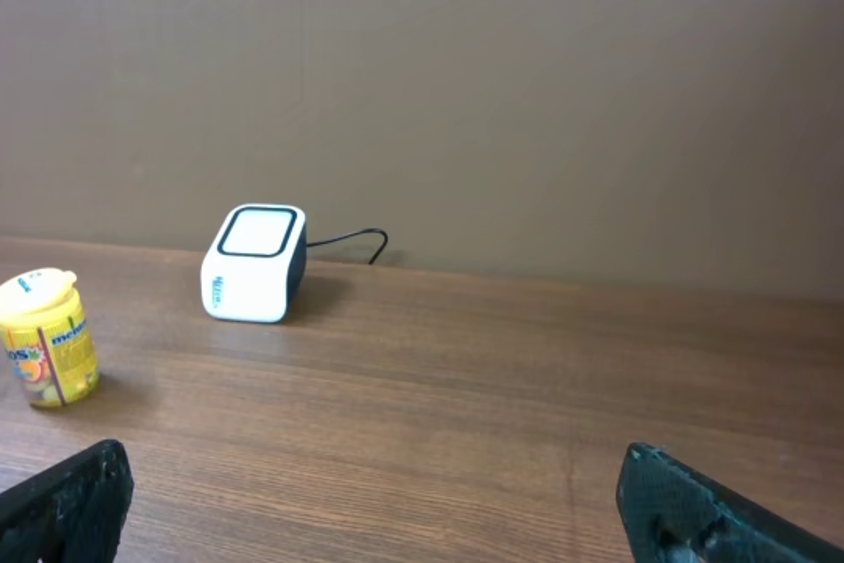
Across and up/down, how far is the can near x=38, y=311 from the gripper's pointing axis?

You'd move 24.4 centimeters to the left and 10.1 centimeters down.

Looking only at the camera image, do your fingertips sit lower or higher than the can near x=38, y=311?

The fingertips are lower in the camera image.

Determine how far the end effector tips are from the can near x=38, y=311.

I estimate 36.1 centimeters.

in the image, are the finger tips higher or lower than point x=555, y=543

In the image, the finger tips appear higher than point x=555, y=543.

